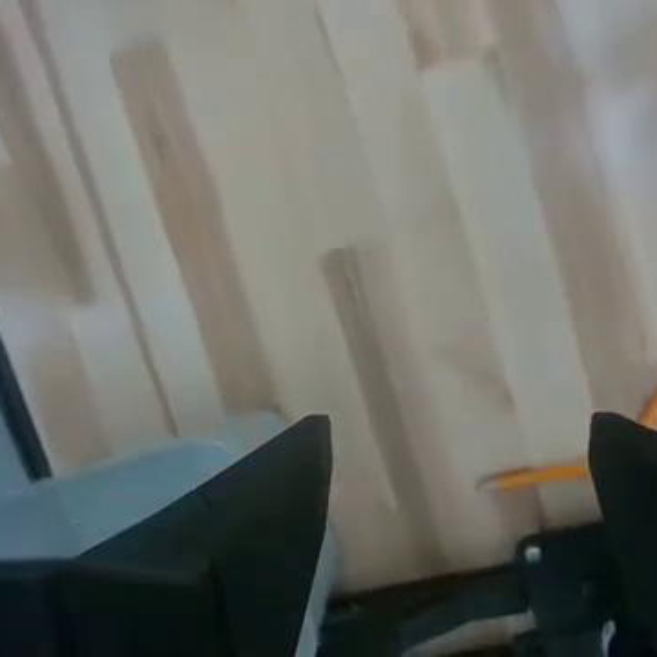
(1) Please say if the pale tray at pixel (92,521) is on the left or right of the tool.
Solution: left
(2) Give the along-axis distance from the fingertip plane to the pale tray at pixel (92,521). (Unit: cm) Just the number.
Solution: 24.1
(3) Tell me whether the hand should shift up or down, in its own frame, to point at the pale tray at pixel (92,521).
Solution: down
